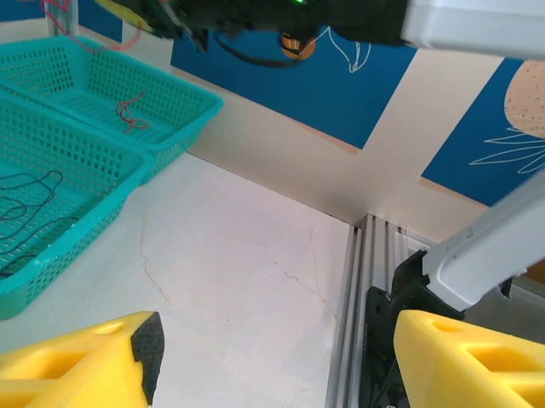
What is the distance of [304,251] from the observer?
56.3 centimetres

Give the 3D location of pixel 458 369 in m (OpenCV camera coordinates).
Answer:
(0.036, 0.032, 0.064)

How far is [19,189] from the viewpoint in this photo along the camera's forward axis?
46.3 centimetres

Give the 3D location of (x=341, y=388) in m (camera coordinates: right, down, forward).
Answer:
(0.082, 0.222, 0.400)

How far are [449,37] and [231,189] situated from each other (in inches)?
17.52

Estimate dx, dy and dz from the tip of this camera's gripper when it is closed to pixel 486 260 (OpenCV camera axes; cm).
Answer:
(20.9, 2.1, 23.3)

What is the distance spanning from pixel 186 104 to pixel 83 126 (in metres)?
0.26

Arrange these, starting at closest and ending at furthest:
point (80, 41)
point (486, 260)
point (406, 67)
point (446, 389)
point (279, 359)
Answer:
point (446, 389)
point (486, 260)
point (279, 359)
point (406, 67)
point (80, 41)

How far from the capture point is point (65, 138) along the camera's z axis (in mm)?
458

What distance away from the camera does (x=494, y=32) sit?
0.24 m

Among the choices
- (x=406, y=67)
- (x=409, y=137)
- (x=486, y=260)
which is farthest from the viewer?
(x=409, y=137)

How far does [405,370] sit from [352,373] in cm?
37.7

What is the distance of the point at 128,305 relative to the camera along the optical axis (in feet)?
1.29

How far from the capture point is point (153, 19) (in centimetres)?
29.3

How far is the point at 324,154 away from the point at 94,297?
1.548 feet

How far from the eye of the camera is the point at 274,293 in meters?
0.48

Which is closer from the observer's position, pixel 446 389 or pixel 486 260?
pixel 446 389

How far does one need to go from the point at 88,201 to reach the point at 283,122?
375mm

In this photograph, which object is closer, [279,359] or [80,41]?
[279,359]

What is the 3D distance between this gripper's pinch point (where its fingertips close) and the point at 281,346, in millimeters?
355

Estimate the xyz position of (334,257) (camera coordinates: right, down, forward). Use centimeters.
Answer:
(10.5, 9.2, 57.7)

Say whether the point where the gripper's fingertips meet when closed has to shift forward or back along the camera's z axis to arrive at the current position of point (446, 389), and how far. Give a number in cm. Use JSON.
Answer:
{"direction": "back", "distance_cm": 2.6}

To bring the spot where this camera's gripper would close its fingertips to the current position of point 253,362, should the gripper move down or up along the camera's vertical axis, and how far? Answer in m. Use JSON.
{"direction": "down", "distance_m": 0.152}

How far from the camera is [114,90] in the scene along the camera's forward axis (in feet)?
2.30

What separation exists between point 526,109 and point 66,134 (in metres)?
0.70

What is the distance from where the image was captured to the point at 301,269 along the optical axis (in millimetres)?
530

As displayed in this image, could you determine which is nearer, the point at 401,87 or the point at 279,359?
the point at 279,359
